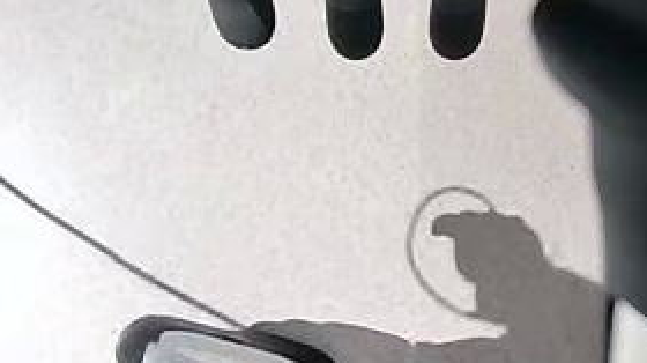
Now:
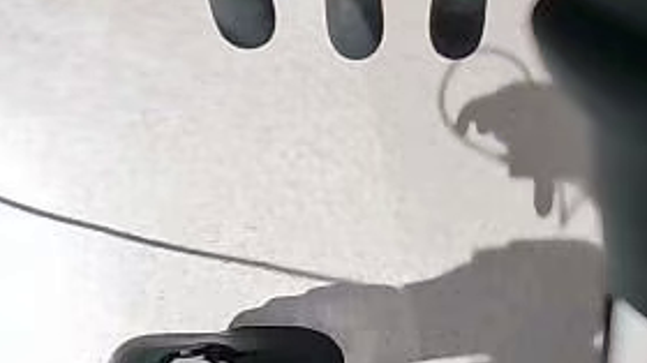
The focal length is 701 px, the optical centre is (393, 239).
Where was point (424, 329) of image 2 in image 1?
out of view
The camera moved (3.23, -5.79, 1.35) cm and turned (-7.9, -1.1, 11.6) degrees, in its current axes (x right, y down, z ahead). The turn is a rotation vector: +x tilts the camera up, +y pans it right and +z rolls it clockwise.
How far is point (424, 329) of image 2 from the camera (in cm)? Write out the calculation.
Match in image 1: out of view, so can't triangulate
Depth ≈ 66.7 cm
